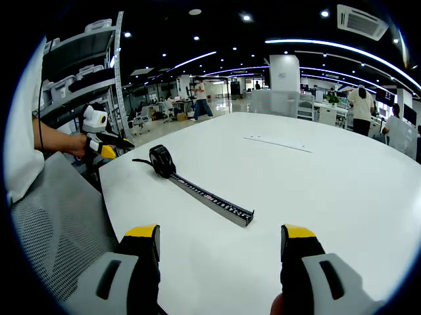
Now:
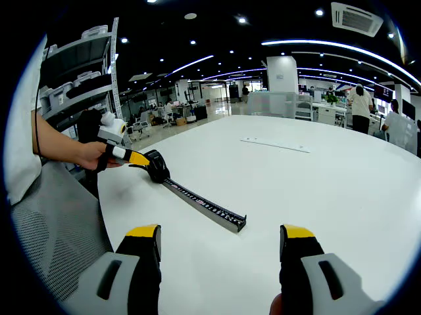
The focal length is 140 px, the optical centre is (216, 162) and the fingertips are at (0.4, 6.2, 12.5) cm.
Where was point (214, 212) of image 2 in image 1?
[223, 207]
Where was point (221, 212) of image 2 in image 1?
[229, 207]
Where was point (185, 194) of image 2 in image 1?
[192, 189]
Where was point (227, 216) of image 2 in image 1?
[235, 211]
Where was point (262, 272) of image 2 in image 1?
[262, 272]
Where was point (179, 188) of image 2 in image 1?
[186, 183]
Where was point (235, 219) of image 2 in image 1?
[243, 214]
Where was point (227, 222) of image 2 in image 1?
[235, 217]
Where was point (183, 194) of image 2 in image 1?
[190, 189]
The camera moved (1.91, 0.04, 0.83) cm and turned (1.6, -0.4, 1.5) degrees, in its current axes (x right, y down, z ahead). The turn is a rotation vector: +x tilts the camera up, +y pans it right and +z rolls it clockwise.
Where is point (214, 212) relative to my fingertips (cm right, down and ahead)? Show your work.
In image 1: (223, 207)
Lens distortion: small
With the camera's turn undone = (223, 207) rotated by (-1.6, 0.4, -1.5) degrees = (225, 211)
Shift in x = 225 - 214 = 11 px
Pixels from centre = 225 - 216 = 9 px
Depth = (focal length * move right - pixels from centre * move ahead) / shift = (140 * 1.91 - 9 * 0.83) / 11 = (267.4 - 7.47) / 11 = 259.93 / 11 = 23.6 cm
Right of the camera ~ -0.3 cm
Down from the camera ~ 9.0 cm
Offset = (right, down, depth) - fingertips = (-0.3, 9.0, 23.6) - (0.4, 6.2, 12.5) = (-0.7, 2.8, 11.1) cm
Between the fingers? no
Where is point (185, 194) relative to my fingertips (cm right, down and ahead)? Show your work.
In image 1: (192, 189)
Lens distortion: small
With the camera's turn undone = (192, 189) rotated by (-1.6, 0.4, -1.5) degrees = (194, 194)
Shift in x = 194 - 185 = 9 px, too small to triangulate
Estimated depth ~ 30.3 cm
Right of the camera ~ -7.1 cm
Down from the camera ~ 7.3 cm
Offset = (right, down, depth) - fingertips = (-7.1, 7.3, 30.3) - (0.4, 6.2, 12.5) = (-7.5, 1.1, 17.8) cm
Between the fingers? no
